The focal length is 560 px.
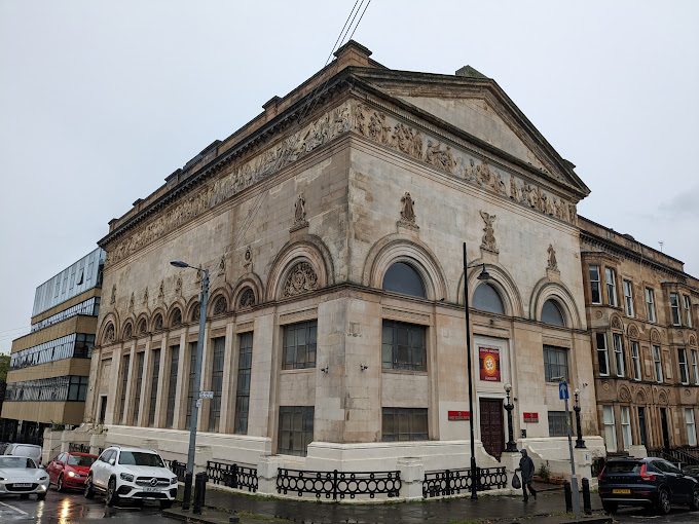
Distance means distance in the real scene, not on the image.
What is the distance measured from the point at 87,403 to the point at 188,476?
95.6ft

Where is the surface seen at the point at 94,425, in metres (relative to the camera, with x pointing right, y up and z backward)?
(-17.72, -11.37, -38.72)

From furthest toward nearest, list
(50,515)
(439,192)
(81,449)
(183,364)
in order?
(81,449) > (183,364) > (439,192) > (50,515)

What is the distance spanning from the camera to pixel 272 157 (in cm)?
2664

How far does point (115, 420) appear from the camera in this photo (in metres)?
36.4

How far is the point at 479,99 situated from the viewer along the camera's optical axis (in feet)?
94.1

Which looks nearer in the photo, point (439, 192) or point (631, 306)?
point (439, 192)

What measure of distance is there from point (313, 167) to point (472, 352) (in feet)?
34.5

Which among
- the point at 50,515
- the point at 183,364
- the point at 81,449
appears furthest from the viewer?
the point at 81,449

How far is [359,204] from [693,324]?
3295 cm

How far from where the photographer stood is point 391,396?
68.9 feet

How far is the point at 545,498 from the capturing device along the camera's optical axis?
19.8 m

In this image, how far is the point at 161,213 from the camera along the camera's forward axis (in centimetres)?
3700

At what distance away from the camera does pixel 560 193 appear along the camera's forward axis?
32312mm

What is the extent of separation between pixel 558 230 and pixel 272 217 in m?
16.3

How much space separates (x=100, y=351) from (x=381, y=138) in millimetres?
29564

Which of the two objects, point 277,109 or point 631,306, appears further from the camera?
point 631,306

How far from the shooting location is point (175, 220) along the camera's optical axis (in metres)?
34.9

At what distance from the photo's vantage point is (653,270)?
4022 centimetres

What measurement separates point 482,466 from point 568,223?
53.7ft

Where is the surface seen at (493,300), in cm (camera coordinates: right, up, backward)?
(685, -183, -2648)

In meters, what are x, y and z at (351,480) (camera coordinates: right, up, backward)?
(0.05, -6.81, -17.41)

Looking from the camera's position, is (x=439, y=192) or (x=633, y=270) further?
(x=633, y=270)
